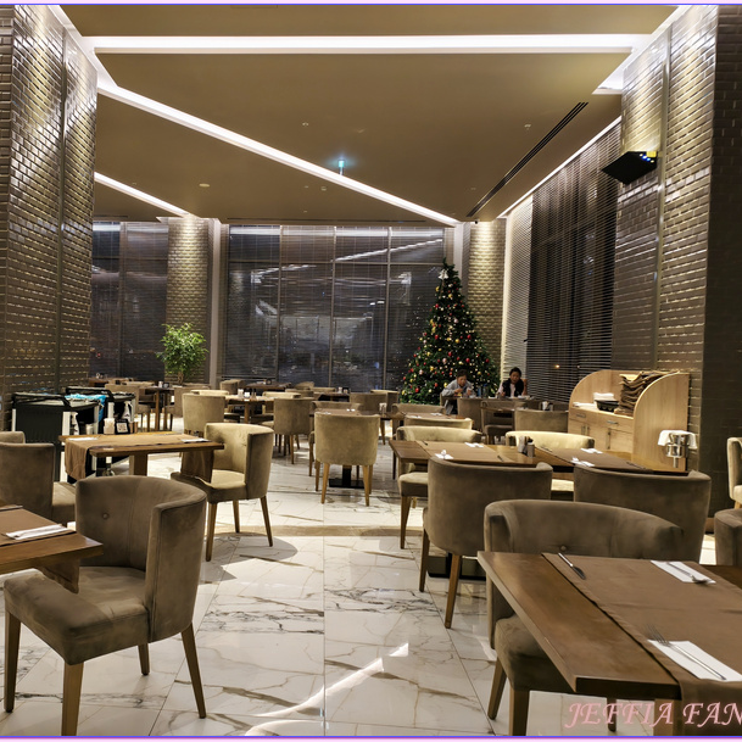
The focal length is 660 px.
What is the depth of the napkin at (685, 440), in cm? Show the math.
Opposite edges: (658, 437), (697, 442)
True span ≈ 29.0 cm
Span in pixels = √((697 - 658)² + (442 - 437)²) = 39 px
Distance = focal length · true span / span in pixels = 660 · 29.0 / 39 = 490.8 cm
